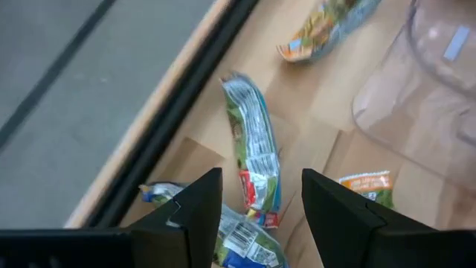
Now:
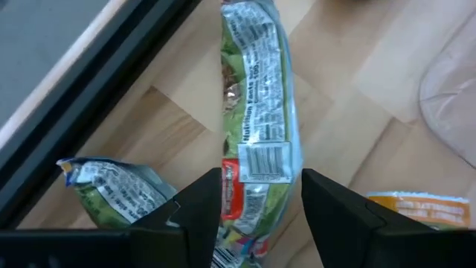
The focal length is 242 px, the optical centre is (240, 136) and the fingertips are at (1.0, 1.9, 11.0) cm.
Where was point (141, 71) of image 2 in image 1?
[178, 129]
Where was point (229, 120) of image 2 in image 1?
[238, 147]
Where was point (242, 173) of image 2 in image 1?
[251, 176]
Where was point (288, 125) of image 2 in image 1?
[271, 141]
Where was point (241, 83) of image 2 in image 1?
[241, 124]
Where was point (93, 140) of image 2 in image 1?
[156, 172]
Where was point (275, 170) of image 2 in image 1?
[269, 170]
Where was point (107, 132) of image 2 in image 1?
[163, 167]
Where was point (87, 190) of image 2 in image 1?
[160, 198]
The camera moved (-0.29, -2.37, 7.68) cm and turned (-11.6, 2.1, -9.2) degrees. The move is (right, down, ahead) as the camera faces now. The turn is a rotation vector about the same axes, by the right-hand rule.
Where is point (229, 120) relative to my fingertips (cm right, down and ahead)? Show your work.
Same point in image 1: (238, 147)
Lens distortion: small
With the camera's turn undone = (238, 147) rotated by (11.6, -2.1, 9.2) degrees = (231, 97)
Parallax in y = 97 - 120 = -23 px
Pixels from centre = 97 - 136 = -39 px
Depth = (focal length * move down - pixels from centre * move ahead) / parallax = (242 * (-2.37) - (-39) * 7.68) / (-23) = (-573.54 - (-299.52)) / (-23) = -274.02 / (-23) = 11.9 cm
Right of the camera = (x - centre x) * depth / focal length = (229 - 240) * 11.9 / 242 = -0.5 cm
Down from the camera = (y - centre y) * depth / focal length = (120 - 136) * 11.9 / 242 = -0.8 cm
From the fingertips = (right, down, depth) - fingertips = (-0.5, -0.8, 11.9) - (1.0, 1.9, 11.0) = (-1.5, -2.7, 0.9) cm
Between the fingers? no
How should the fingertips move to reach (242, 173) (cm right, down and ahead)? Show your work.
Same point in image 1: (251, 176)
Lens distortion: small
With the camera's turn undone = (251, 176) rotated by (11.6, -2.1, 9.2) degrees = (240, 127)
Parallax in y = 127 - 173 = -46 px
Pixels from centre = 127 - 136 = -9 px
Depth = (focal length * move down - pixels from centre * move ahead) / parallax = (242 * (-2.37) - (-9) * 7.68) / (-46) = (-573.54 - (-69.12)) / (-46) = -504.42 / (-46) = 11.0 cm
Right of the camera = (x - centre x) * depth / focal length = (242 - 240) * 11.0 / 242 = 0.1 cm
Down from the camera = (y - centre y) * depth / focal length = (173 - 136) * 11.0 / 242 = 1.7 cm
From the fingertips = (right, down, depth) - fingertips = (0.1, 1.7, 11.0) - (1.0, 1.9, 11.0) = (-0.9, -0.2, 0.0) cm
Between the fingers? yes
